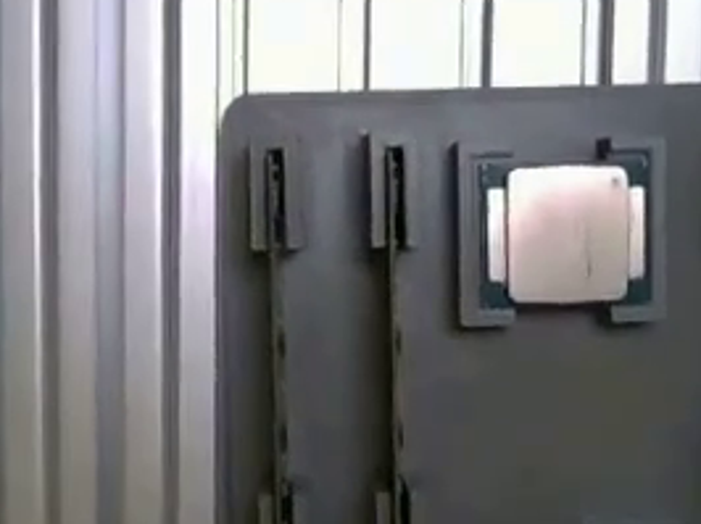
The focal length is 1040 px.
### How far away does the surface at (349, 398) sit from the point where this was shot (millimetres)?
336 mm

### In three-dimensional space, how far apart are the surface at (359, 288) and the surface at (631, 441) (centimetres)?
10.2 cm

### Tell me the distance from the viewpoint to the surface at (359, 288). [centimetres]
33.5 cm

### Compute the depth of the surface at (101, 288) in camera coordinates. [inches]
13.3 in

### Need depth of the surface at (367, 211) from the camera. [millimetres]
335 mm

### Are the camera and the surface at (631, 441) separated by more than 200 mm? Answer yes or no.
yes

